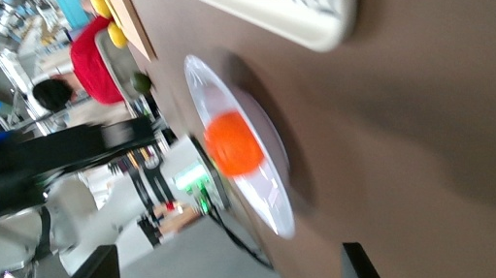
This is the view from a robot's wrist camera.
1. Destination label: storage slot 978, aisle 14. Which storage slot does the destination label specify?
The label specifies storage slot 978.
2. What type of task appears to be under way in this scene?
Robotic object manipulation
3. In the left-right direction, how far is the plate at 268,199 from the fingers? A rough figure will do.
right 3 cm
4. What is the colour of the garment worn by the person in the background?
The garment is red.
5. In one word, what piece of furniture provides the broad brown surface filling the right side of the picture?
Table
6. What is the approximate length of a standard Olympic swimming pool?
A standard Olympic swimming pool is 50 metres long.
